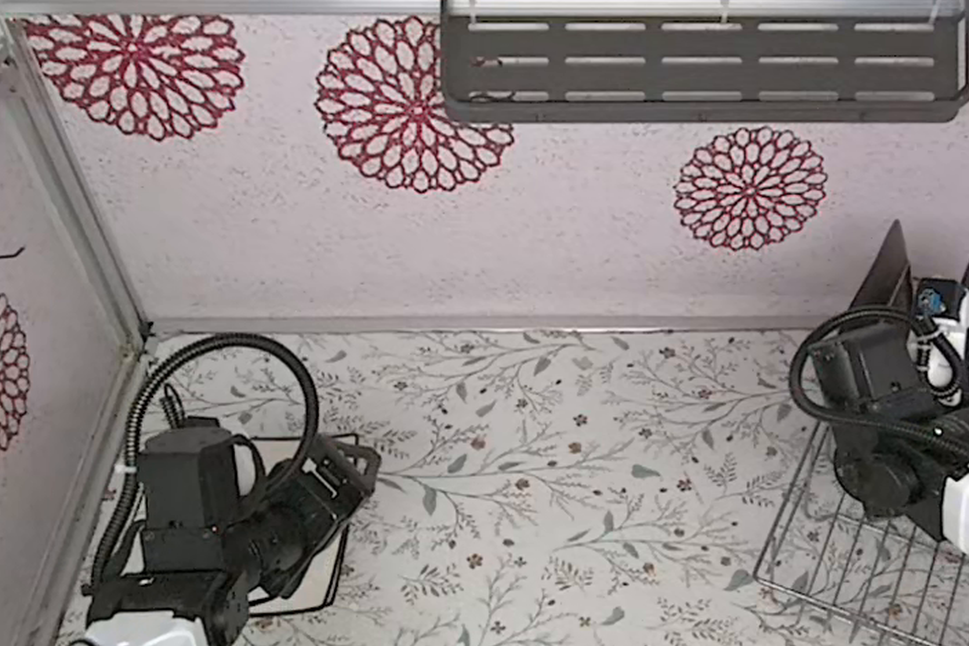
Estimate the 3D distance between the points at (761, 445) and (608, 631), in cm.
28.8
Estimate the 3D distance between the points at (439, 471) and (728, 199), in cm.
44.2
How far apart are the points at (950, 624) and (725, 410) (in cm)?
33.2
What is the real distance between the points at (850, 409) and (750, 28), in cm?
43.3
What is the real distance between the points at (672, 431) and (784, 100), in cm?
37.1
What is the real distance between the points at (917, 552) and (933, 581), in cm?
3.4
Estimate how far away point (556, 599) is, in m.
1.006
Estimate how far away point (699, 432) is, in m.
1.137
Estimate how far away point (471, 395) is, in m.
1.171
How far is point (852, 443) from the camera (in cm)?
71.7
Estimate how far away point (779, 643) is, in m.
0.976
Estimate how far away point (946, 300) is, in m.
0.761
